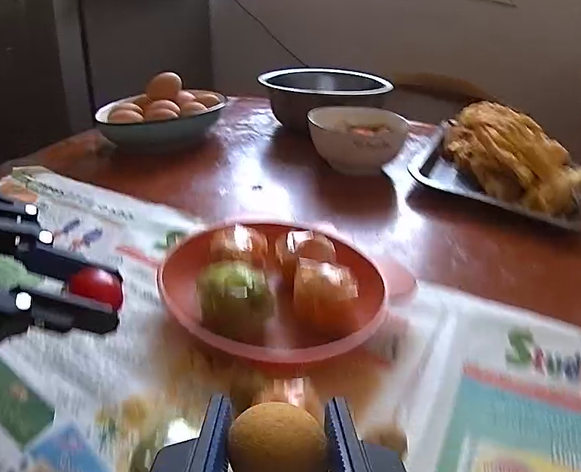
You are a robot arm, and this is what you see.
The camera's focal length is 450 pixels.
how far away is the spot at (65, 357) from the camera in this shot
25.4 cm
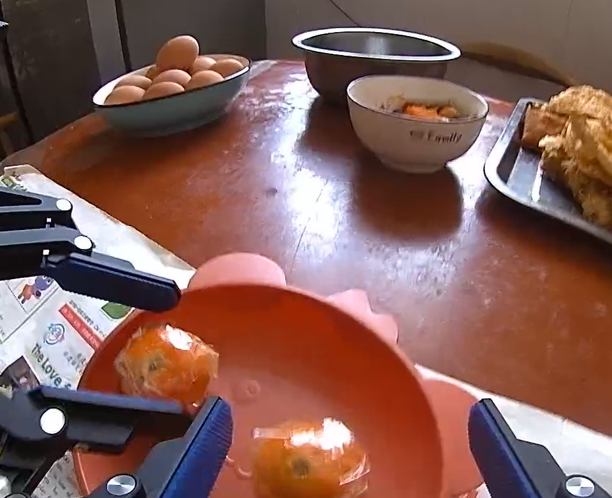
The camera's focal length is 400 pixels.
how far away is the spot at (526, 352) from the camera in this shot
18.1 cm
